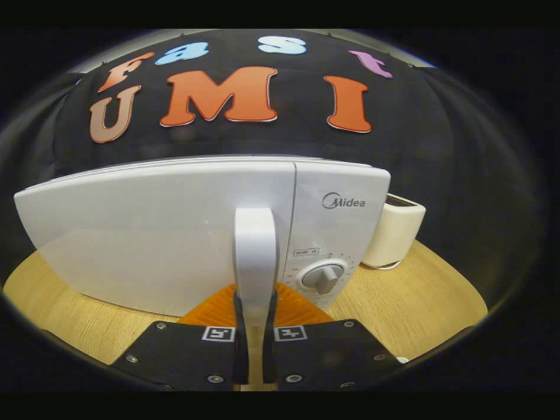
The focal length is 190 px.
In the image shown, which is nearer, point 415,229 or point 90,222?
point 90,222

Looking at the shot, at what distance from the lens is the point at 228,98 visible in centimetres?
50.1

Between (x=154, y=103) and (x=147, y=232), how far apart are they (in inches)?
25.75

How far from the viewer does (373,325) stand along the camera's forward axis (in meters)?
0.203

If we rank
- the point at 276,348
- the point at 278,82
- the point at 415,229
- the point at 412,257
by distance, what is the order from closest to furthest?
the point at 276,348 → the point at 415,229 → the point at 412,257 → the point at 278,82

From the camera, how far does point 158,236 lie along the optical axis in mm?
117

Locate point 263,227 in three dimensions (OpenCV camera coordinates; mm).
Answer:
(-9, 11, 102)

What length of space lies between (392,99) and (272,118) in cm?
49.6

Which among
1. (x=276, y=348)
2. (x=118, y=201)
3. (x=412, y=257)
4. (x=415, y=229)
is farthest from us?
(x=412, y=257)

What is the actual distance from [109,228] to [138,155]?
2.016ft

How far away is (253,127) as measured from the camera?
1.802 ft

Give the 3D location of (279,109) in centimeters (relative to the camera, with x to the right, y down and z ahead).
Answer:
(0.8, -36.0, 53.5)

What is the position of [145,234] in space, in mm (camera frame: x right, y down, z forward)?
(-97, 20, 115)

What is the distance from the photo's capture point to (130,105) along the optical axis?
44.6 centimetres

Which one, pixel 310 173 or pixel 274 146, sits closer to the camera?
pixel 310 173

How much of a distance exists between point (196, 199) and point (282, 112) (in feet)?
1.819

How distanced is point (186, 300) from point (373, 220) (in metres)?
0.193

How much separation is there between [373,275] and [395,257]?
5.9 cm

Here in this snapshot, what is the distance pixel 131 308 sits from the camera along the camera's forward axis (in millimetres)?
175

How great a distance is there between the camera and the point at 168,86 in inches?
17.58

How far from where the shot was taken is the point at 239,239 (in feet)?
0.317

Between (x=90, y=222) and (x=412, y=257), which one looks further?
(x=412, y=257)

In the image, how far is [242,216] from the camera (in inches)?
4.30
